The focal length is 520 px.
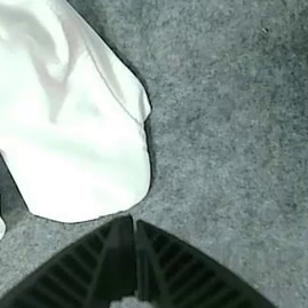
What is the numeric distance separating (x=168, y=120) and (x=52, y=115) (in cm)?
5.9

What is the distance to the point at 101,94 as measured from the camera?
254mm

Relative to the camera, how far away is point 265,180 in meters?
0.254

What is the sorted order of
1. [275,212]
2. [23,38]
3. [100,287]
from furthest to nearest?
[275,212], [23,38], [100,287]

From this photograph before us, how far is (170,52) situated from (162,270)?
172mm

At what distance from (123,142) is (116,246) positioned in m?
0.138

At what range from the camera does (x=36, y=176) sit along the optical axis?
26.0cm

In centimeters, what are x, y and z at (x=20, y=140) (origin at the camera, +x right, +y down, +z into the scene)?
(-6.3, -0.6, 24.4)

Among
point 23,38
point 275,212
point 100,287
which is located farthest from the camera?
point 275,212

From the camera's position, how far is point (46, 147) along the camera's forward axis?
0.249m

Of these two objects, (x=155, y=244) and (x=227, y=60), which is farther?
(x=227, y=60)

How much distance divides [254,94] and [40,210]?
125 mm

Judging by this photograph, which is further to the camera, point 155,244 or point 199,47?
point 199,47

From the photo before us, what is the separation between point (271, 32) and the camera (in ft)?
0.832

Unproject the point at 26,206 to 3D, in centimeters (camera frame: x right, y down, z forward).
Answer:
(-6.8, 2.8, 27.8)

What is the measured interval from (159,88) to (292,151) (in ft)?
0.242

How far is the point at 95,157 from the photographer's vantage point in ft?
0.835

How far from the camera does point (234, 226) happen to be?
257 mm

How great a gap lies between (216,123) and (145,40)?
0.185 feet

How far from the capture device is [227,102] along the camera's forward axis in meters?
0.258

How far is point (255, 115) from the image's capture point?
10.06 inches

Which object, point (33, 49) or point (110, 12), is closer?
point (33, 49)

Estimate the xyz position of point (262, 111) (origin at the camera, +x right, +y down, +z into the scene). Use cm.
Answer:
(5.4, -2.1, 25.5)
